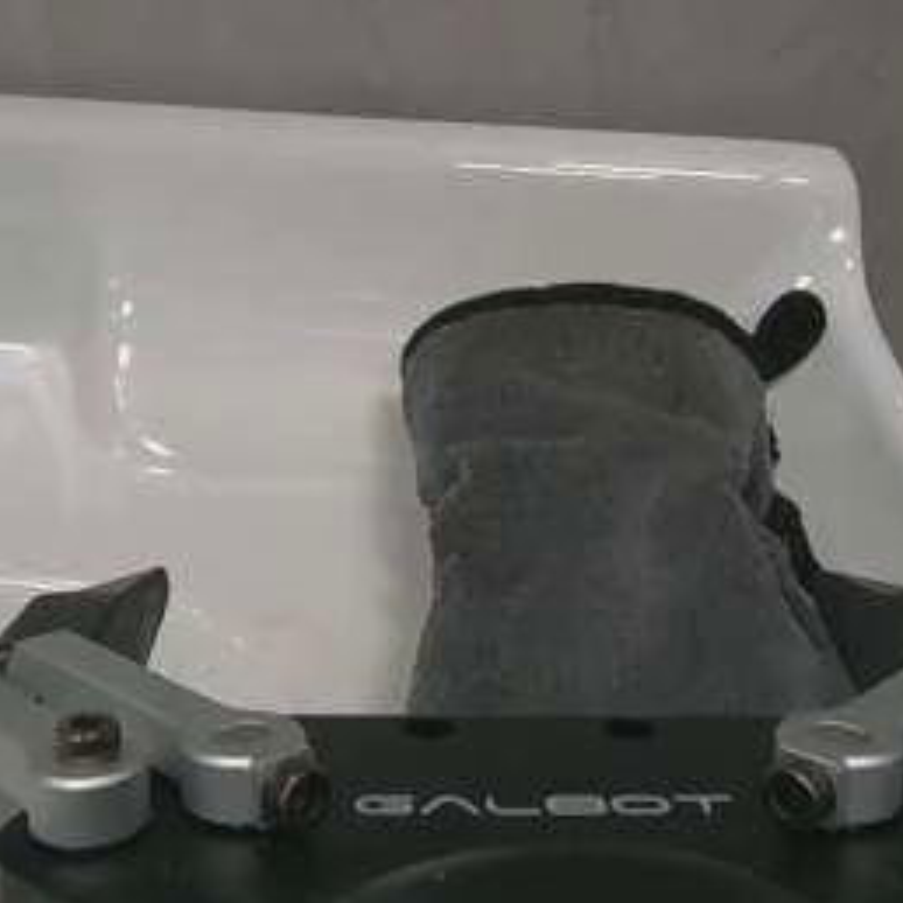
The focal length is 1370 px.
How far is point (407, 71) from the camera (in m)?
0.40
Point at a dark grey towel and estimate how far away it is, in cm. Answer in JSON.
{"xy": [586, 488], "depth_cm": 29.2}
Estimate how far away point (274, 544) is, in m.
0.35
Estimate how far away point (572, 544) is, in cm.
28.1
